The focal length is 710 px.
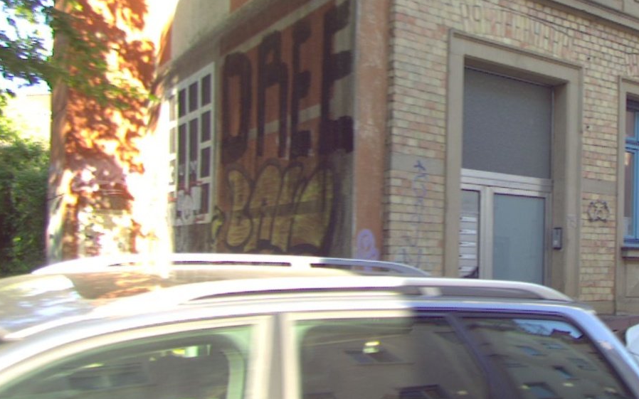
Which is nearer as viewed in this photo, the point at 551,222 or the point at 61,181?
the point at 551,222

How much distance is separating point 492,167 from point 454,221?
0.89m

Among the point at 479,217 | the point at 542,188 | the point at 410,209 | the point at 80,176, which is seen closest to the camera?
the point at 410,209

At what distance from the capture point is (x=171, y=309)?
231 centimetres

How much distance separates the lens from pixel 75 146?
39.9 ft

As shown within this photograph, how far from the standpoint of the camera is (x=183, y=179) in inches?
432

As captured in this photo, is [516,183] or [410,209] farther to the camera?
[516,183]

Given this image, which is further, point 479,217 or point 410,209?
point 479,217

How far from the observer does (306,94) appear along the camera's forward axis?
24.5 ft

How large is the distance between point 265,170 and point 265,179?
106 millimetres

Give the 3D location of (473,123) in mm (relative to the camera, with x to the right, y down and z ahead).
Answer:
(1608, -761, 7272)

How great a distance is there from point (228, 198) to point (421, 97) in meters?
3.46

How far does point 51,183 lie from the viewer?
13361 millimetres

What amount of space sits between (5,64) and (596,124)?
6002 millimetres

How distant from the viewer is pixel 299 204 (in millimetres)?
7484

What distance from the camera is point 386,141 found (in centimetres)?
660

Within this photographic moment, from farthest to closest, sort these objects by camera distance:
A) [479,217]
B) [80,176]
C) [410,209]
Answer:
[80,176] > [479,217] > [410,209]

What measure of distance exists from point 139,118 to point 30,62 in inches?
236

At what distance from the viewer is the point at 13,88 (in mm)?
7976

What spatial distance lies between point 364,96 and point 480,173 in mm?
1582

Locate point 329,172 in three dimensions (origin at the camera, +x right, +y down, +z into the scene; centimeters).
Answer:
(10, -25, 692)

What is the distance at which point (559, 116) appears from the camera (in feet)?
25.7

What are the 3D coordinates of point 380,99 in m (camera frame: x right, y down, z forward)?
(0.57, -0.89, 6.60)
